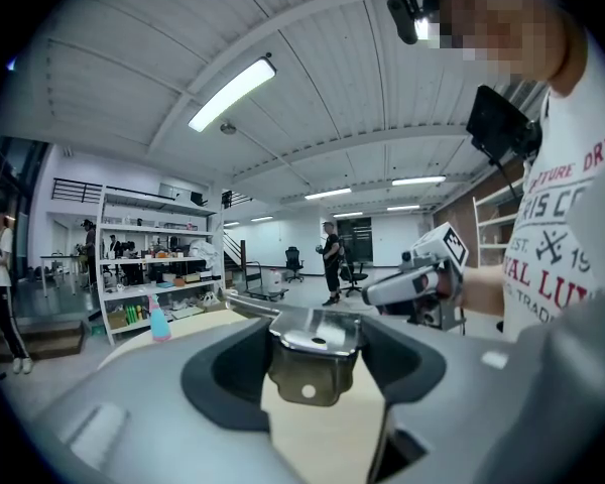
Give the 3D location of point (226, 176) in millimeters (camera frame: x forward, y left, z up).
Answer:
(3109, 1722, 1460)

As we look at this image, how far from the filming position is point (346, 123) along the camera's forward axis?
1791mm

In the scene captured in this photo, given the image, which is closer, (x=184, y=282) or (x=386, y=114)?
(x=386, y=114)

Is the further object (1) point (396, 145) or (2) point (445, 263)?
(1) point (396, 145)

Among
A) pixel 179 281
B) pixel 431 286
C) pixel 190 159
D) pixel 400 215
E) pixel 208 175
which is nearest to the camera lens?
pixel 431 286

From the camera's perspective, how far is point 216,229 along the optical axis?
2.680 m

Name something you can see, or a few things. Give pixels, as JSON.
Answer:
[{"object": "bracket", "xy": [311, 341]}]

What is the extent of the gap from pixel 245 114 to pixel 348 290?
3.697 m

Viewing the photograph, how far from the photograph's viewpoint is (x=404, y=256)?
224 mm

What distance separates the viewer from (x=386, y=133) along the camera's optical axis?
1809 millimetres

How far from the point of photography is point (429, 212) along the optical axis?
4599mm

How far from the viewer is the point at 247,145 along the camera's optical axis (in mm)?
2242

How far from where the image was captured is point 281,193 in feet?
14.879

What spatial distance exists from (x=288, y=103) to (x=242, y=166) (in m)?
1.803

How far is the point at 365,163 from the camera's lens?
2.846 m

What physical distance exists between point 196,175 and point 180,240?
3265 mm

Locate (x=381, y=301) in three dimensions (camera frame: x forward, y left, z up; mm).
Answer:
(164, -96, -73)

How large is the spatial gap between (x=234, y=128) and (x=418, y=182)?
11.404 feet
